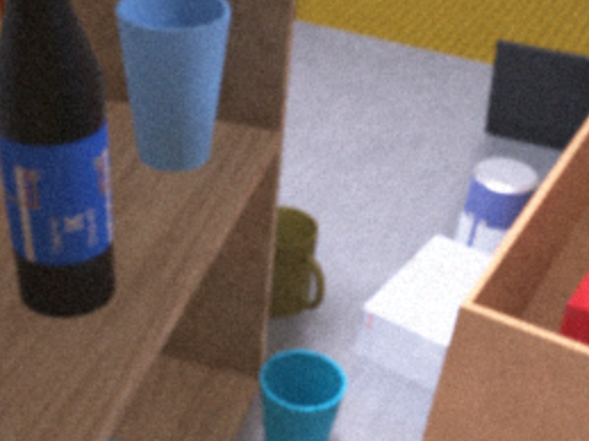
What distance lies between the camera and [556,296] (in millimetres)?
1049

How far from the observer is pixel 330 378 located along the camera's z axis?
77.4cm

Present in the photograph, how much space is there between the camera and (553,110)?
127.2 cm

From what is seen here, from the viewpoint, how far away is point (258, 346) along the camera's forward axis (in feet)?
2.780

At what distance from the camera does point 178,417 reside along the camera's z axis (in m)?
0.818

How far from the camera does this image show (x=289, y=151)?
51.03 inches

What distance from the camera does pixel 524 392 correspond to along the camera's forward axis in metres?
0.675

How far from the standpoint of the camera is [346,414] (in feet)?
2.826

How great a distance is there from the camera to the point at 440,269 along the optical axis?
97.0 cm
